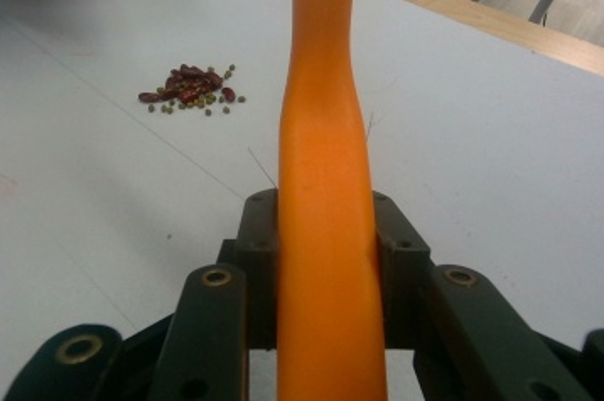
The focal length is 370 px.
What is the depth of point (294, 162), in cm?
9.6
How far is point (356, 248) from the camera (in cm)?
8.3
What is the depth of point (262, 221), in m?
0.091
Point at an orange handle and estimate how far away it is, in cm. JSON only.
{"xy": [331, 346], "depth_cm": 7.3}
